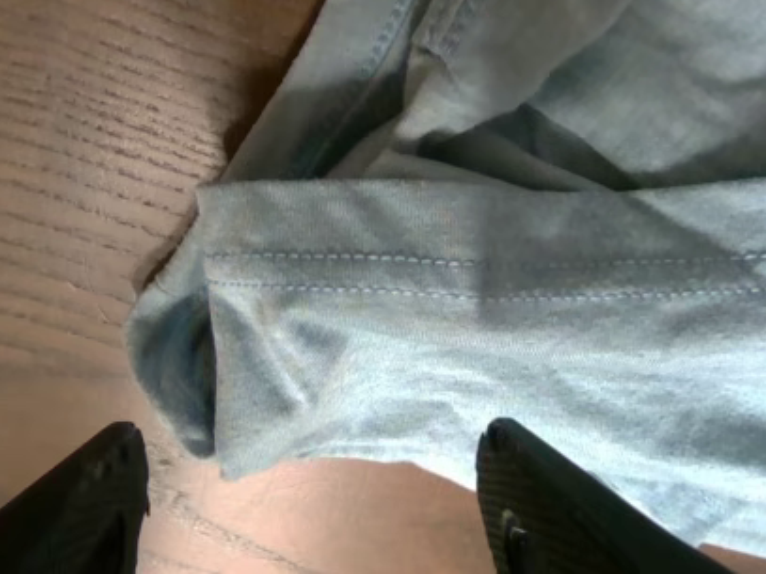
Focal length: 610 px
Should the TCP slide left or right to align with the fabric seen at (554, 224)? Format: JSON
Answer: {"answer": "right"}
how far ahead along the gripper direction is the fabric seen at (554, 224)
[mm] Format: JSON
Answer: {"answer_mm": 47}
